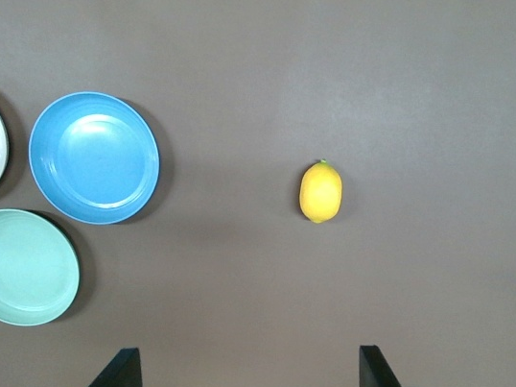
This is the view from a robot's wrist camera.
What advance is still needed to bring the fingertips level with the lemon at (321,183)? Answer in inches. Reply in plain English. The fingertips would draw even with the lemon at (321,183) after a forward move of 14.2 in.
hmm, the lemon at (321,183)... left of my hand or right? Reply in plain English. With respect to the fingers, the lemon at (321,183) is located on the right.
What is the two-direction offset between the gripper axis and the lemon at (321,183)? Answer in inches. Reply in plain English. The alignment correction needed for the lemon at (321,183) in the tool frame is 3.1 in right and 2.5 in up.
